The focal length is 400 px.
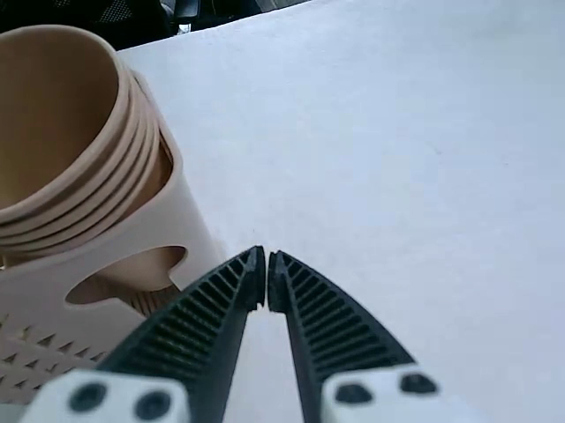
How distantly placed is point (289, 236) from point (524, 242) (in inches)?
6.46

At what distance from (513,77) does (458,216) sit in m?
0.16

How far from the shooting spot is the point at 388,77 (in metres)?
0.37

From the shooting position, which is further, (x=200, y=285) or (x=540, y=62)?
(x=540, y=62)

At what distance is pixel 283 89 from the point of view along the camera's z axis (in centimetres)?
37.5

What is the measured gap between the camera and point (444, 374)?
24.3 cm

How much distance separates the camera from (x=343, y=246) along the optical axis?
11.42 inches

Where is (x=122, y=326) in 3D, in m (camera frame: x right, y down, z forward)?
(-0.076, 0.059, 0.196)

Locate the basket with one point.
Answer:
(107, 292)

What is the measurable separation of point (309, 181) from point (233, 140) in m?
0.08

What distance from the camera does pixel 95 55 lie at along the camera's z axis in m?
0.13

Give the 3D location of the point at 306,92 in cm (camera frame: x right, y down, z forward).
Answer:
(2.7, -10.4, 37.1)

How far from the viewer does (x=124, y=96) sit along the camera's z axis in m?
0.12

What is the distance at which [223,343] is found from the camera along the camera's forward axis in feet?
0.32

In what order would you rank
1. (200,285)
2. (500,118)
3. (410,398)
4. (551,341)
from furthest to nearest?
(500,118), (551,341), (200,285), (410,398)

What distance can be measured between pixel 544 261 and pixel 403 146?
0.13 meters

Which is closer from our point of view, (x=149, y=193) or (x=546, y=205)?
(x=149, y=193)

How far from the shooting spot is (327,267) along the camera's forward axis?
0.28 metres
